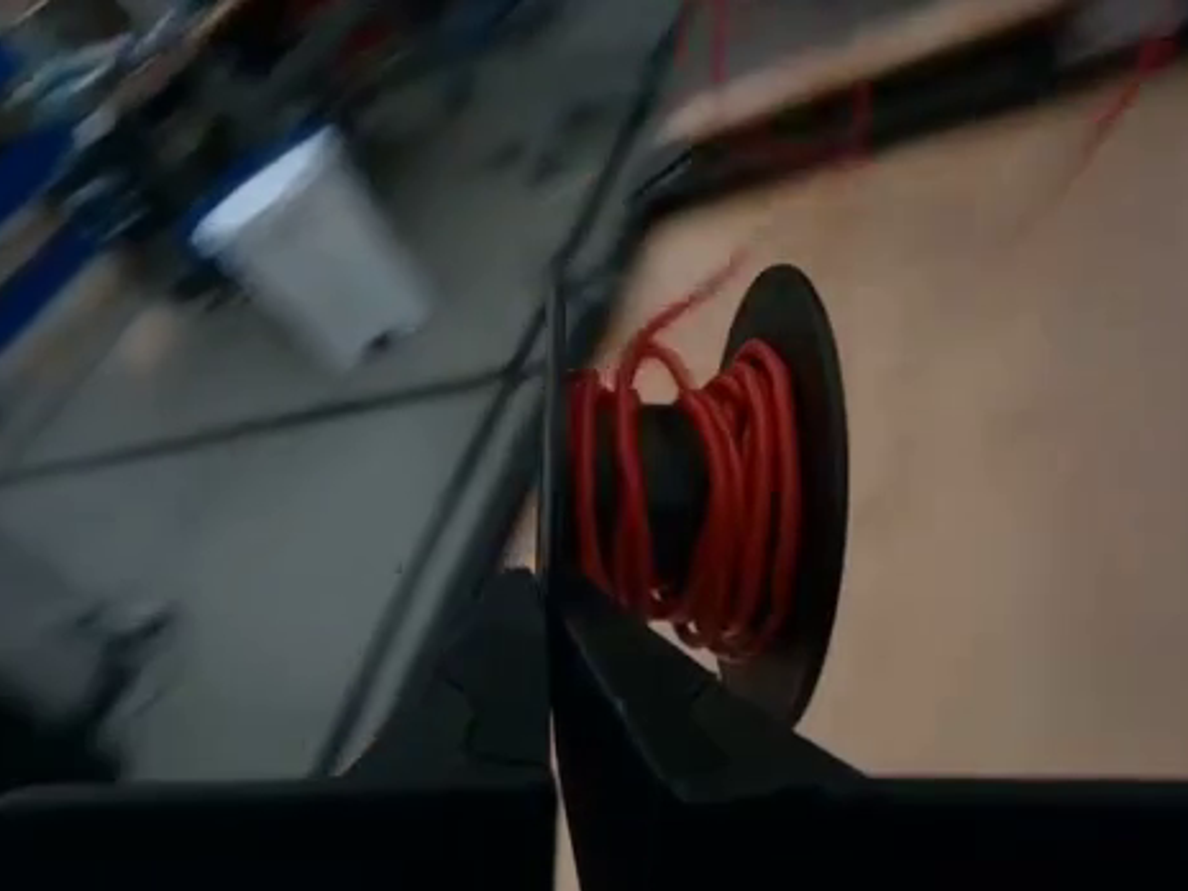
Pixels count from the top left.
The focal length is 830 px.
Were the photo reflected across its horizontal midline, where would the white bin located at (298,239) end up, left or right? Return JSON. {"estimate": "left"}
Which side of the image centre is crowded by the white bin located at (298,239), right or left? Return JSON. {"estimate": "left"}
